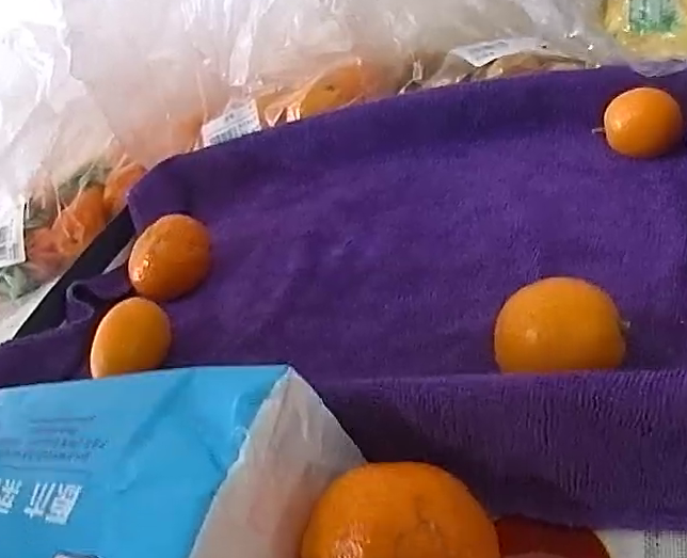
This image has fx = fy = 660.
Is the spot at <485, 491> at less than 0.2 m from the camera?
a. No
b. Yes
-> b. Yes
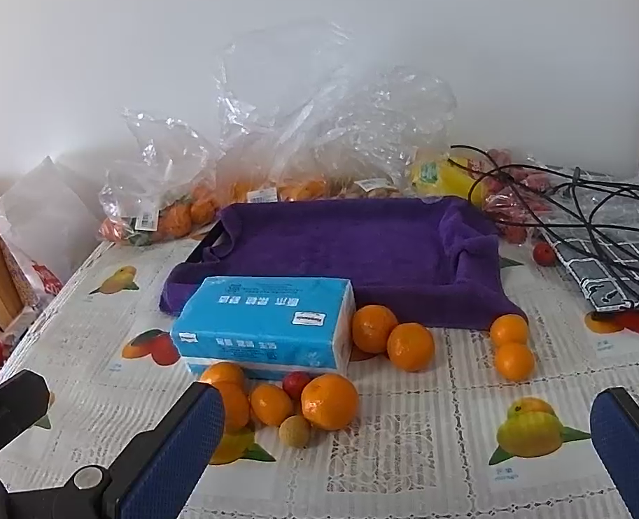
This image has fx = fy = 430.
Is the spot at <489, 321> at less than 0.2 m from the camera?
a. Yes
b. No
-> b. No
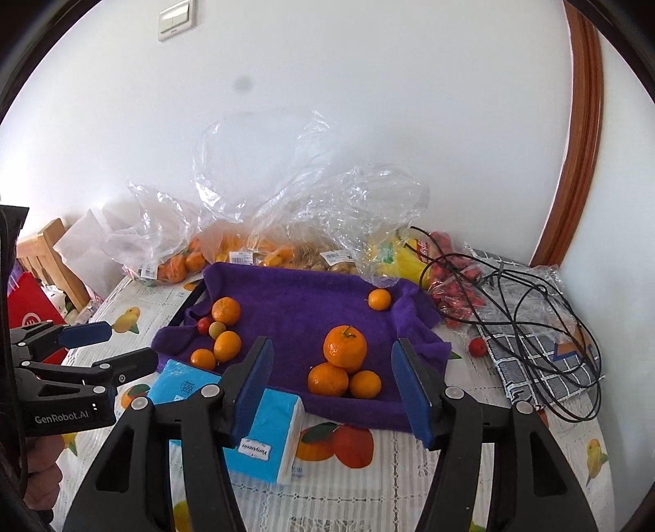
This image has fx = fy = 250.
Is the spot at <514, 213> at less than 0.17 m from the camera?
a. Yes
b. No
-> b. No
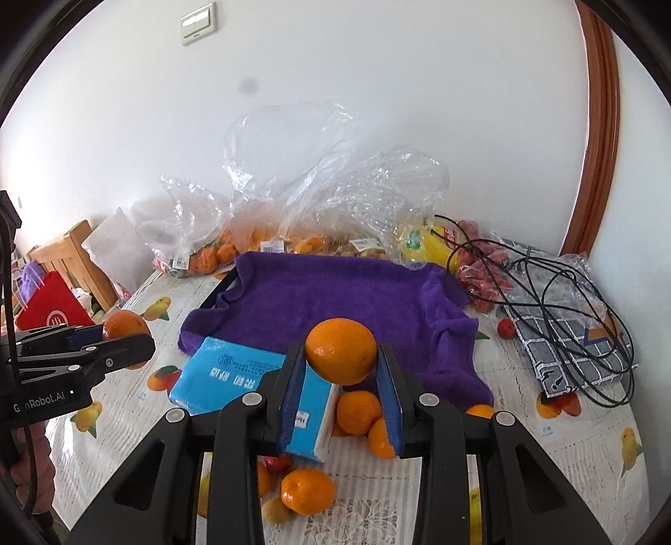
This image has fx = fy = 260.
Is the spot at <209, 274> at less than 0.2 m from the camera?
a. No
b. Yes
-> a. No
